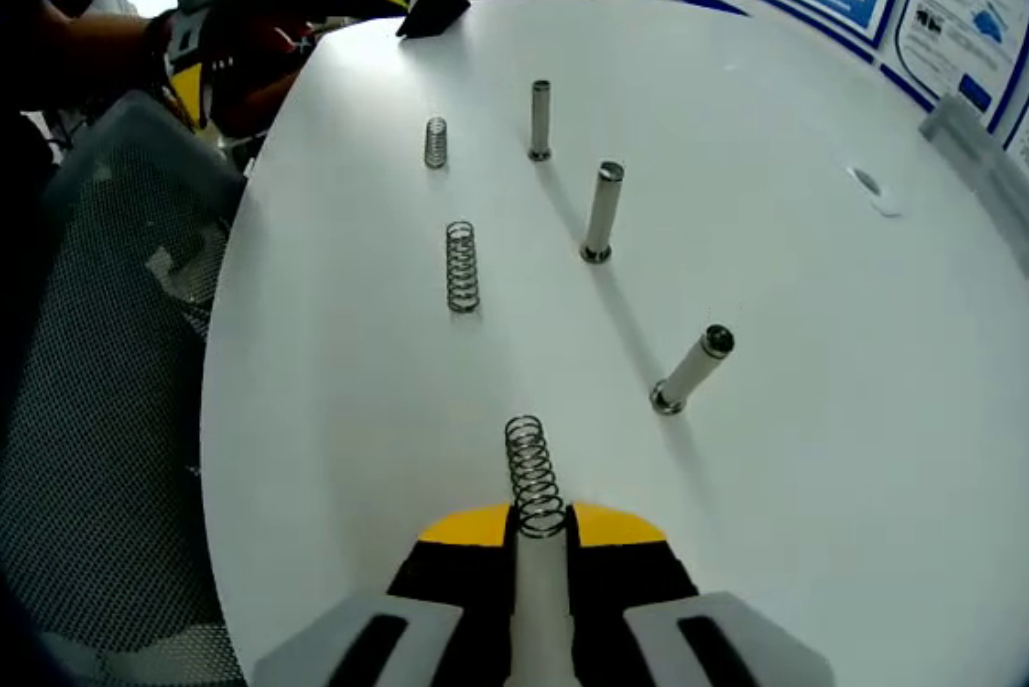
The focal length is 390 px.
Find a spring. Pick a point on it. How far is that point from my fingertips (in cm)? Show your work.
Where the fingertips would meet: pixel (553, 498), depth ≈ 12.5 cm
Spring: pixel (541, 506), depth ≈ 14.2 cm
Ahead = object depth − fingertip depth = 14.2 − 12.5 = 1.7 cm
Right of the fingertips ≈ -0.4 cm
Down from the fingertips ≈ 1.2 cm
Distance = √(ahead² + right² + down²) = √(1.7² + (-0.4)² + 1.2²) = 2.1 cm
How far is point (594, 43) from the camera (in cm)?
39.8
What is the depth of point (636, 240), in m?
0.21
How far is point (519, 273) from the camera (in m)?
0.20
